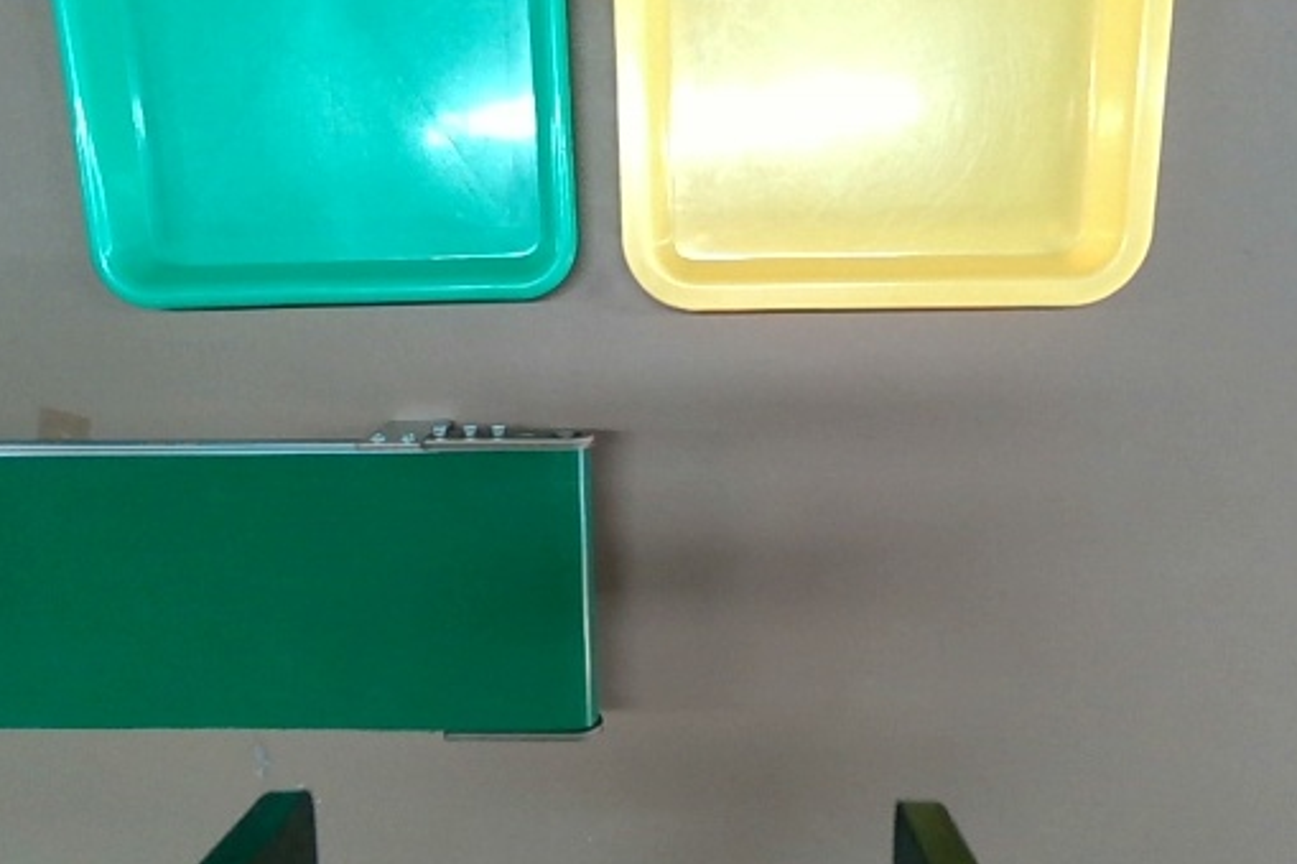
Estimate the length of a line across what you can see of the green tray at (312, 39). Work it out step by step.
Actual size ≈ 25.2 cm
Edges: (67, 80), (566, 67)
Apparent size = sqrt((566 - 67)^2 + (80 - 67)^2) = 499 px
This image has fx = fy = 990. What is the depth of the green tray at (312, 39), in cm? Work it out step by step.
Distance from the camera = focal length * actual size / apparent size = 990 * 25.2 / 499 = 50.0 cm
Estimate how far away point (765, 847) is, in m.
0.60
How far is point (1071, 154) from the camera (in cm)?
50.7
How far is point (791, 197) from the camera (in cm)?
51.6
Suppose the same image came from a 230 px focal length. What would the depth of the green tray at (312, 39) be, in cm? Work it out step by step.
Distance from the camera = focal length * actual size / apparent size = 230 * 25.2 / 499 = 11.6 cm
